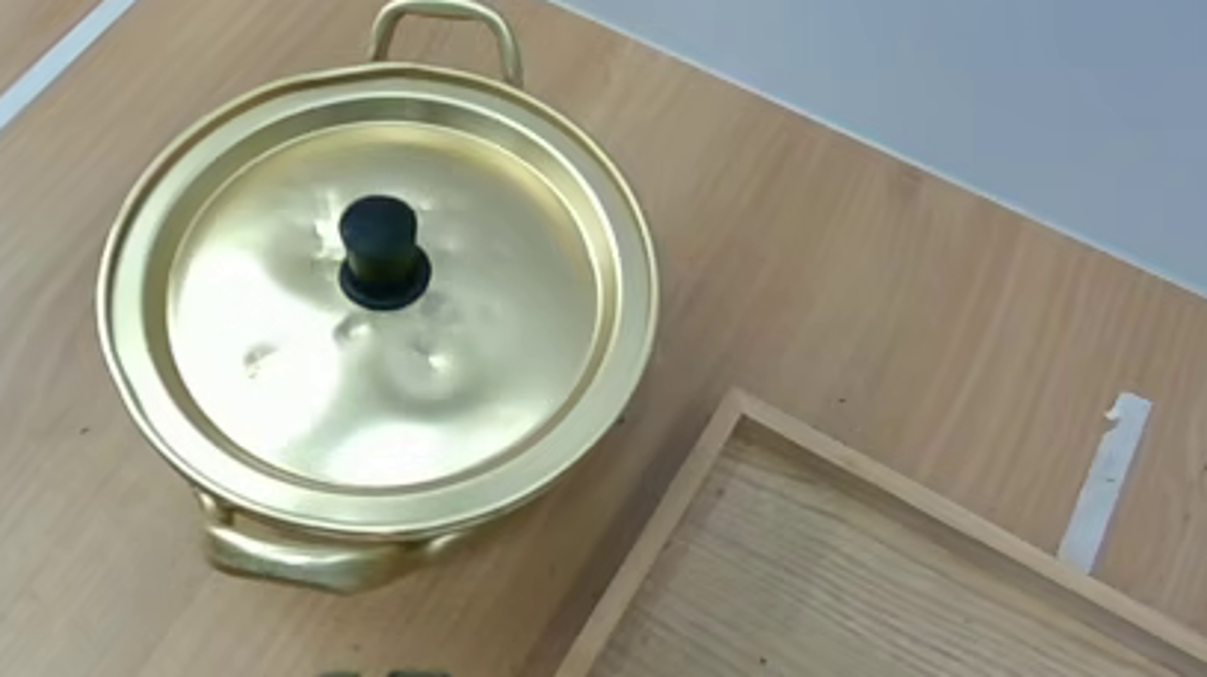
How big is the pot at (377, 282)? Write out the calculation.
Actual span ≈ 16.8 cm
Edges: (152, 442), (607, 160)
Span in pixels = √((607 - 152)² + (442 - 160)²) = 535 px
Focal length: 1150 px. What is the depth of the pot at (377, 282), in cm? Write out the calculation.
Distance = focal length · actual span / span in pixels = 1150 · 16.8 / 535 = 36.1 cm
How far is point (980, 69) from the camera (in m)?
0.420
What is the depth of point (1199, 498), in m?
0.404
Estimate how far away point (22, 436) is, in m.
0.404
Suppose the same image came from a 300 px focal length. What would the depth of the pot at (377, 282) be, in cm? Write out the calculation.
Distance = focal length · actual span / span in pixels = 300 · 16.8 / 535 = 9.4 cm
